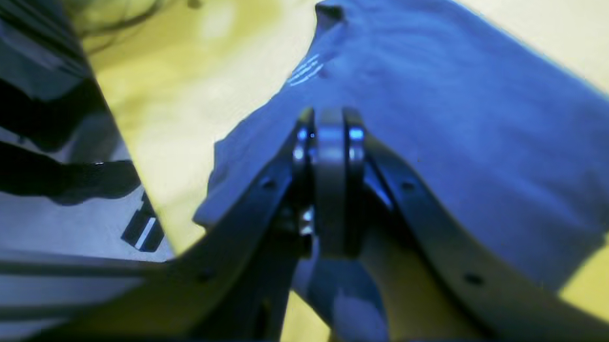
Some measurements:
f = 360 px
### Does the camera see the point at (391, 85) from a shorter distance than the point at (301, 19)?
yes

### How far back from the lens is the point at (572, 12)?
around 25.0 cm

### Distance, the point at (547, 88) to the point at (511, 180)?
around 7.5 cm

### depth of the point at (547, 88)
around 23.5 cm

